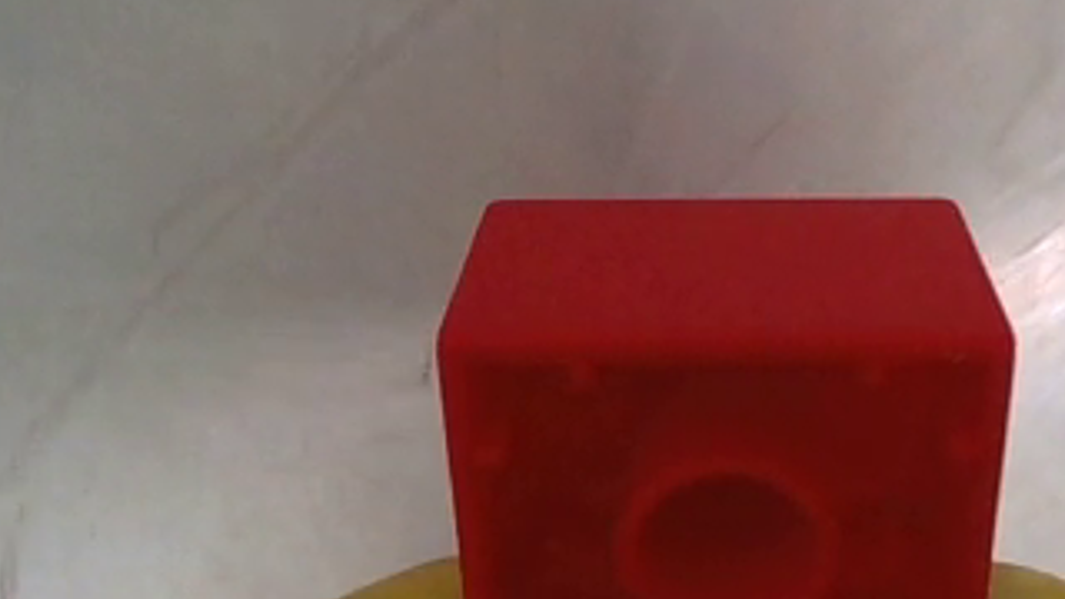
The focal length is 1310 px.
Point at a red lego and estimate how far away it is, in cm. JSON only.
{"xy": [727, 410], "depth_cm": 7.0}
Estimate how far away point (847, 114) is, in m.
0.115
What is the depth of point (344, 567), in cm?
12.6
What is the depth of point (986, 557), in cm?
7.4
